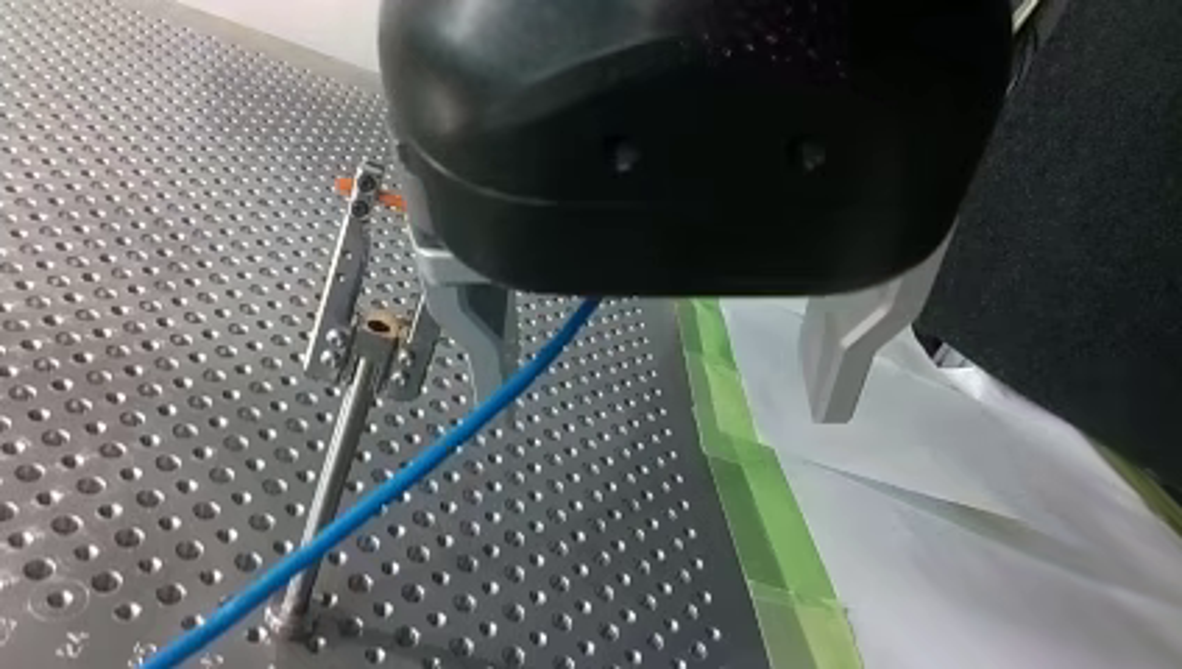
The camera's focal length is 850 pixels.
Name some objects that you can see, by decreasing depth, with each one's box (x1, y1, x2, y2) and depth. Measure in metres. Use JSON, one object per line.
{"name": "green tape", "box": [1093, 440, 1182, 535], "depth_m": 0.717}
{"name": "white paper sheet", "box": [722, 301, 1182, 669], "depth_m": 0.538}
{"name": "green tape", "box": [677, 301, 861, 669], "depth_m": 0.391}
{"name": "metal post stand", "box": [268, 312, 404, 638], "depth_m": 0.232}

